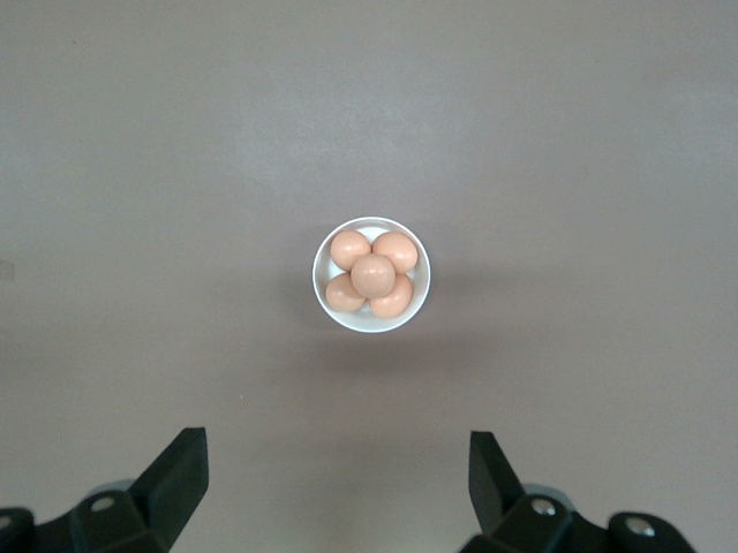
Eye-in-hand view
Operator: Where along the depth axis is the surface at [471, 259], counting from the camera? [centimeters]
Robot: About 50.0 centimeters from the camera.
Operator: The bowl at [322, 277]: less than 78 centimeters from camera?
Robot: Yes
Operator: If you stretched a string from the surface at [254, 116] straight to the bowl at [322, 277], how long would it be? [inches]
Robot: 7.3 inches or so.
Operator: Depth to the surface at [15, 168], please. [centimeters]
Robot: The depth is 47.9 centimeters.
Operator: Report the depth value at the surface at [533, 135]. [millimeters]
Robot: The camera is 477 millimeters from the surface at [533, 135].
